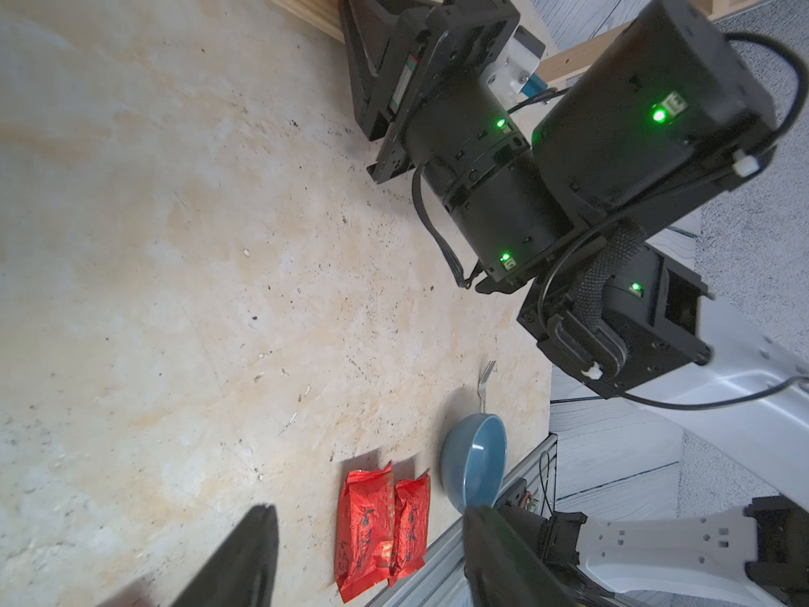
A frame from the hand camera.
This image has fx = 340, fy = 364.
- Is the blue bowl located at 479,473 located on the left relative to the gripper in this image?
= no
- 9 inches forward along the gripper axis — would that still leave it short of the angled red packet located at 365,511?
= no
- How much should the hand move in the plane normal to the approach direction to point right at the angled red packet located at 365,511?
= right by 0.1 inches, down by 6.8 inches
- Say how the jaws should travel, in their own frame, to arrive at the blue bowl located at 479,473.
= right by 5.9 inches, down by 10.5 inches, forward by 9.5 inches
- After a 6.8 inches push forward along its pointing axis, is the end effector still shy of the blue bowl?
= yes
